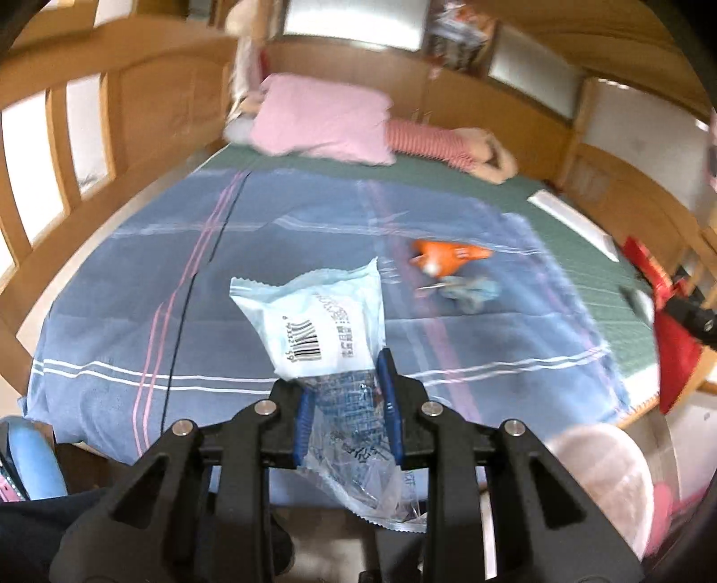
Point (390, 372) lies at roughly 4 in from the camera.
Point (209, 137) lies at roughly 30 in from the camera.
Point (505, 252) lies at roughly 22 in from the camera.
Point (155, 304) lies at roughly 12 in from the camera.
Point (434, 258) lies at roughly 17 in from the camera.
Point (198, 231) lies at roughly 17 in from the camera.
